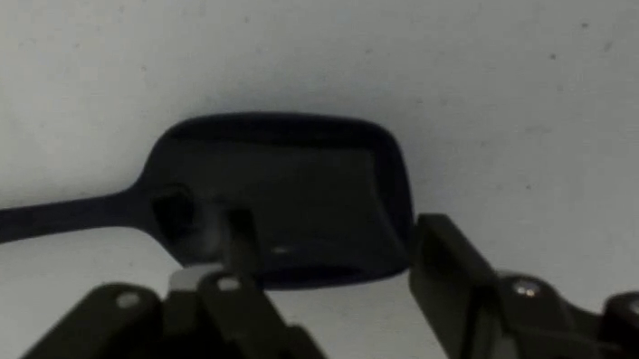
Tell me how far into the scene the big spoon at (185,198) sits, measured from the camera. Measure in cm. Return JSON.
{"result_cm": 20.8}
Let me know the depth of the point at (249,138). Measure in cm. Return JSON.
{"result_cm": 19.9}
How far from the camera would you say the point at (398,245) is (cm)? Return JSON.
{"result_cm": 19.8}
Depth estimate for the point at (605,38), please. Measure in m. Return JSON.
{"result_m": 0.187}
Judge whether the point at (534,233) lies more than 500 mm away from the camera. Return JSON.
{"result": false}
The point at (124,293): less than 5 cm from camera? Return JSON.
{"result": false}
